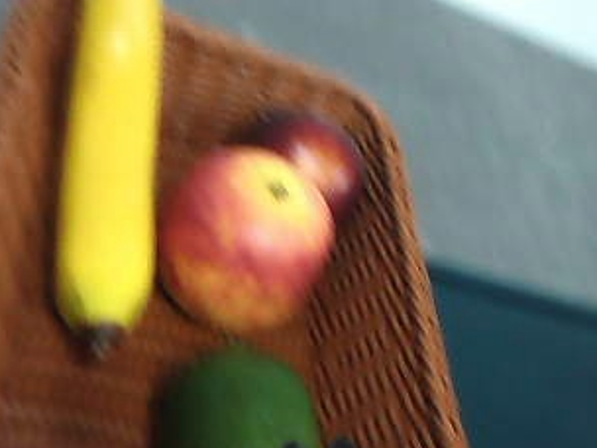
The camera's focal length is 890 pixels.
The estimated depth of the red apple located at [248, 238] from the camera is 14 inches.
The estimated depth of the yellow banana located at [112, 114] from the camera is 14 inches.
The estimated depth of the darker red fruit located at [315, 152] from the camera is 16 inches.
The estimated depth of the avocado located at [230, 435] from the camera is 12 inches.
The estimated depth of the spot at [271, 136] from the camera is 16 inches.
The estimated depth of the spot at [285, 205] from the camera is 14 inches.
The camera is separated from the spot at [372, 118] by 18 inches.
